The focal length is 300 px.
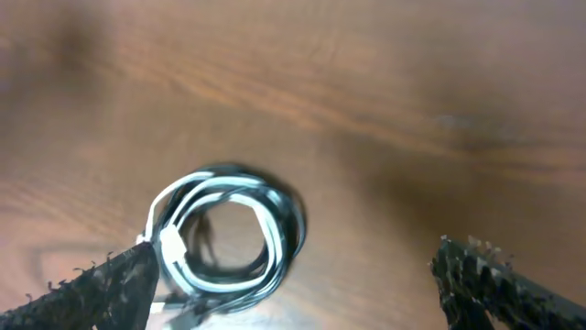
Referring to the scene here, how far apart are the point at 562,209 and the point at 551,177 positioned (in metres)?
0.030

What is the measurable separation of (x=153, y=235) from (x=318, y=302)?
0.557 feet

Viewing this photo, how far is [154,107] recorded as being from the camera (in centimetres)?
34.6

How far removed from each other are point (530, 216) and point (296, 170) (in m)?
0.218

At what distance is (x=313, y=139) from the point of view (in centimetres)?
31.2

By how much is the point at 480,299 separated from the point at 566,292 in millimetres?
260

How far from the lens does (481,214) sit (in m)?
0.271

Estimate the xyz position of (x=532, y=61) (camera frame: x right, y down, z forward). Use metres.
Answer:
(0.256, -0.108, 0.311)

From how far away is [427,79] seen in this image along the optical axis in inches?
12.55

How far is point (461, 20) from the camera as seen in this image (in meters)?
0.337

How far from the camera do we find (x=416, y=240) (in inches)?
10.64

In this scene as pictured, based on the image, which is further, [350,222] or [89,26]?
[89,26]

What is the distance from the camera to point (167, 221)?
0.278 meters

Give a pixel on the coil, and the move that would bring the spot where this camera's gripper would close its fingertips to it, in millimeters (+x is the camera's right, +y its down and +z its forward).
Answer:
(224,239), offset (-64, 39, 196)

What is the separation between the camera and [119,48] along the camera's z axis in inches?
14.99

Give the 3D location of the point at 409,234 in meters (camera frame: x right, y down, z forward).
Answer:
(0.110, 0.065, 0.273)

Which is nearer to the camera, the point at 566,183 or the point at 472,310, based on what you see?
the point at 472,310

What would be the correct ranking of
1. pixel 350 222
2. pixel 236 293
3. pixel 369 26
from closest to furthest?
pixel 236 293 → pixel 350 222 → pixel 369 26
